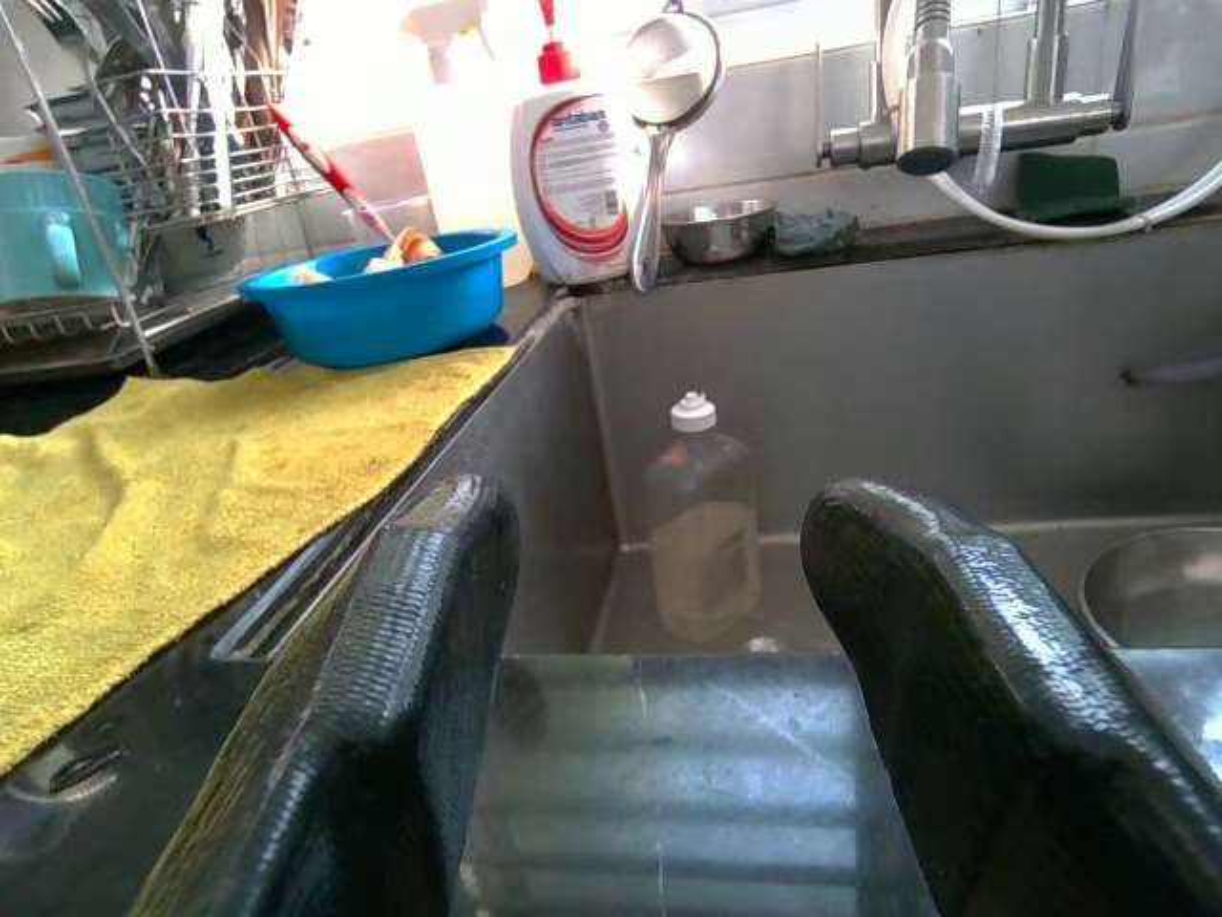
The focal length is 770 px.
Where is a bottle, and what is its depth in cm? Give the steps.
Location: (699, 518)
Edges: (691, 392), (710, 639)
Apparent span = sqrt((710 - 691)**2 + (639 - 392)**2) = 248 px
Real span ~ 16.7 cm
Distance from the camera = focal length * real span / apparent span = 770 * 16.7 / 248 = 51.9 cm
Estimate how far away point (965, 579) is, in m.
0.068
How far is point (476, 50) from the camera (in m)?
0.528
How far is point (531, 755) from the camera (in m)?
0.150
